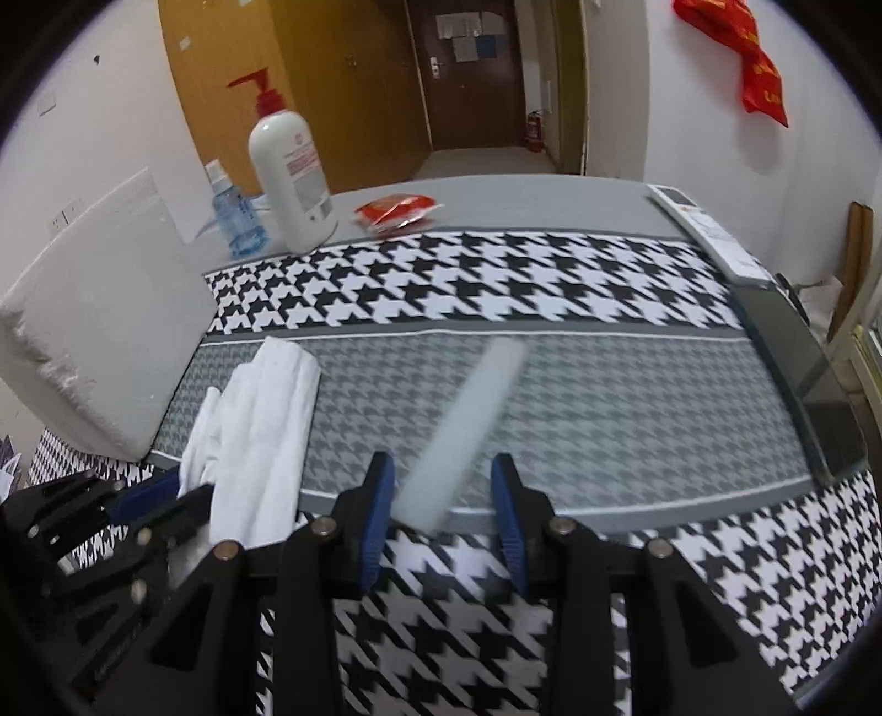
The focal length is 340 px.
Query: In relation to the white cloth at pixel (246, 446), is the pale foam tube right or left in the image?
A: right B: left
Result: A
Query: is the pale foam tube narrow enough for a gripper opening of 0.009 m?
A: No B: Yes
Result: A
